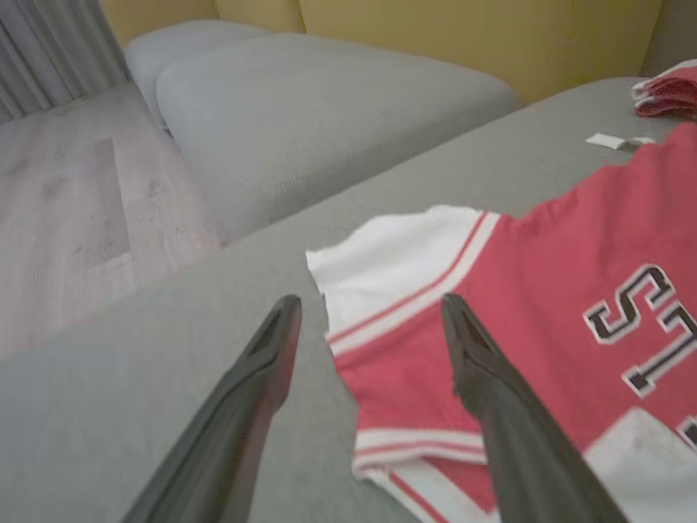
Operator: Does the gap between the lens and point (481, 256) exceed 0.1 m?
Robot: Yep.
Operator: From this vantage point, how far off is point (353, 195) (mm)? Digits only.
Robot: 360
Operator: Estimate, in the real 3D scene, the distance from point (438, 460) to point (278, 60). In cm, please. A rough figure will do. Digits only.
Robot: 96
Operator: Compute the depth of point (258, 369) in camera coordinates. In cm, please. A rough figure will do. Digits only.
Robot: 8
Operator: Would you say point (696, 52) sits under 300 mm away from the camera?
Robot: Nope.
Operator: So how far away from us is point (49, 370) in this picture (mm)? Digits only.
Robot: 257
